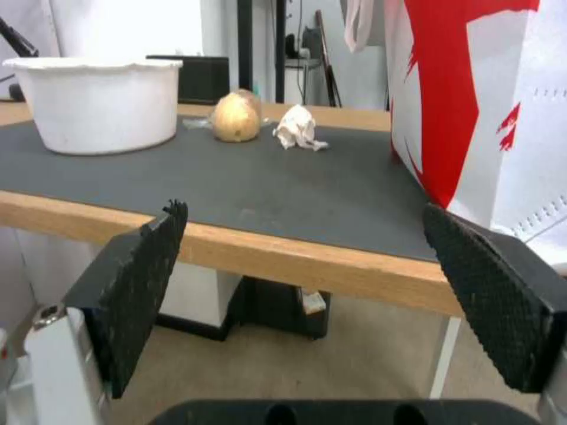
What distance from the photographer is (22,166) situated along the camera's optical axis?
369 mm

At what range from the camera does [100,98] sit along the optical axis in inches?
14.94

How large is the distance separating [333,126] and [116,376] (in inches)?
23.80

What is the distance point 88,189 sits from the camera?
330 mm

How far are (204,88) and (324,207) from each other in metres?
0.631

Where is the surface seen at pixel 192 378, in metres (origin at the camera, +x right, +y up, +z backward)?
(-0.352, -0.482, -1.092)

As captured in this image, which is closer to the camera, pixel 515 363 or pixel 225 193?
pixel 515 363

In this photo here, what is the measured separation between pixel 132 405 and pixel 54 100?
92.0cm

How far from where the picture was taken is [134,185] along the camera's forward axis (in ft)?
1.116

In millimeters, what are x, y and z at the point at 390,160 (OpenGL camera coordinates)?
(160, 56, -429)

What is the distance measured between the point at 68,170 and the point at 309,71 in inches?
77.68

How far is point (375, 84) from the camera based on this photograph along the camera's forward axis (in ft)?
9.165

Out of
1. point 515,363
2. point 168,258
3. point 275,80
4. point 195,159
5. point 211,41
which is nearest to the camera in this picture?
point 515,363

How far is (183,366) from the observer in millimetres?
1127

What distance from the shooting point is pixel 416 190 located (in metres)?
0.341

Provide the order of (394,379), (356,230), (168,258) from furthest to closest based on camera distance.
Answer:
(394,379) → (356,230) → (168,258)

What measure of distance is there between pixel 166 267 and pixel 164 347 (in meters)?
1.236

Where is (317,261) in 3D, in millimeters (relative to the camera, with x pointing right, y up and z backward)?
(27, -31, -237)

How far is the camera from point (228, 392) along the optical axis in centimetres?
105.5

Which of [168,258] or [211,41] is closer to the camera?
[168,258]

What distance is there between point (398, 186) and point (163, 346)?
114.5cm

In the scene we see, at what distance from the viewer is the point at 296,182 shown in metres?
0.358

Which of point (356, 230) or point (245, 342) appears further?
point (245, 342)
